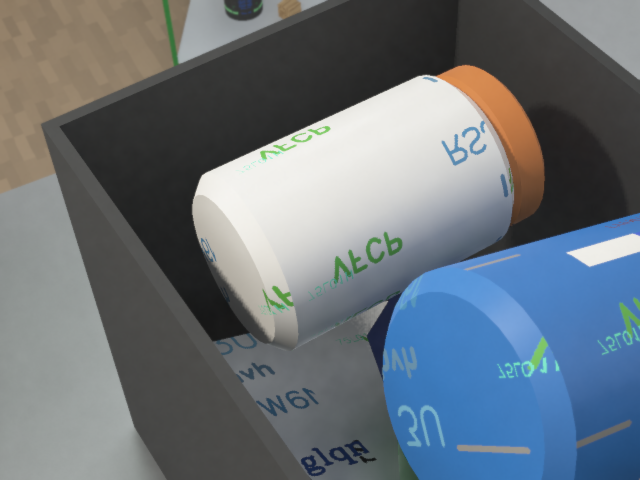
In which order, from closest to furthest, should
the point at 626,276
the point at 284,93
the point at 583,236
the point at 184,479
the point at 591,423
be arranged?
the point at 591,423 < the point at 626,276 < the point at 583,236 < the point at 284,93 < the point at 184,479

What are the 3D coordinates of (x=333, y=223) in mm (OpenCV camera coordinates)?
(5, -6, 394)

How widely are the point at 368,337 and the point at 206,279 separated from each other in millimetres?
100

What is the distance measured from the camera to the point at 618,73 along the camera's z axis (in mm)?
437

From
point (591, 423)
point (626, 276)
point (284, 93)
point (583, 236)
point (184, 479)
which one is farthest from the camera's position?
point (184, 479)

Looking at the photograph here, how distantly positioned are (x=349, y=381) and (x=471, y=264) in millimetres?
196

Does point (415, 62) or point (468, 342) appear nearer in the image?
point (468, 342)

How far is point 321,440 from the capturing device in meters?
0.48

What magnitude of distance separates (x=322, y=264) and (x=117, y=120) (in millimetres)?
110

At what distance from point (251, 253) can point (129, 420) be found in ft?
0.80

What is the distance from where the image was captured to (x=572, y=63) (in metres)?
0.46

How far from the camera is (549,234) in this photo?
1.748ft

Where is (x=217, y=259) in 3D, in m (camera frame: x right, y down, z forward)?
(-0.039, 0.007, 0.430)

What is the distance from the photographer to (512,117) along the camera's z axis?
0.42 metres

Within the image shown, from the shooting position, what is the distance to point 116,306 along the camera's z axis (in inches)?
18.41

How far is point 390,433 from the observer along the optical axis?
49.4cm

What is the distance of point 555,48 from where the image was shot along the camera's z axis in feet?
1.52

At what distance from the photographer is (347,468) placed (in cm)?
46.9

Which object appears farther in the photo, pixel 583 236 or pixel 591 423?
pixel 583 236

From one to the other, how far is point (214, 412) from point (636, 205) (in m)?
0.20

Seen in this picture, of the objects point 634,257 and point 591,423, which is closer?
point 591,423

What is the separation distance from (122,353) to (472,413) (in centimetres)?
22.5

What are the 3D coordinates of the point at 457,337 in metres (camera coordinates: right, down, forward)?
(0.040, 0.028, 0.331)
